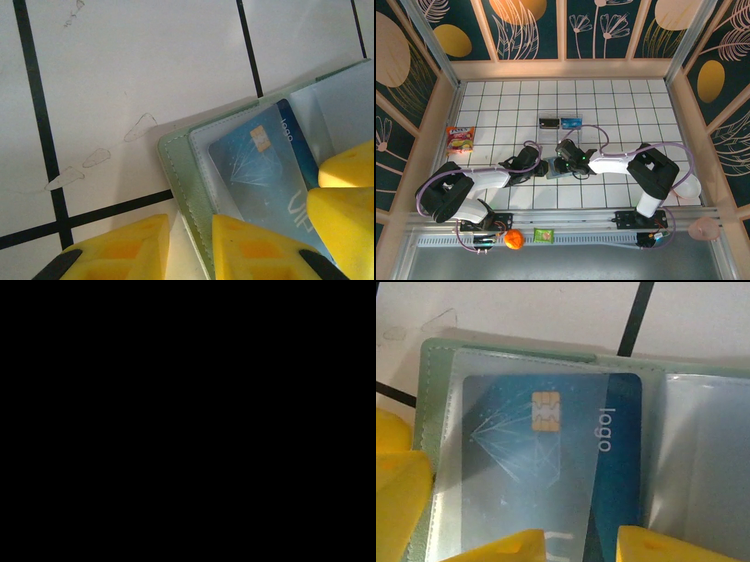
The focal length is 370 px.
To center the pocketed blue credit card at pixel column 526, row 465 on the tool axis, the gripper moves 1.5 cm to the left and 1.3 cm up.
The distance between the camera and the pocketed blue credit card at pixel column 526, row 465 comes out to 10.4 cm.
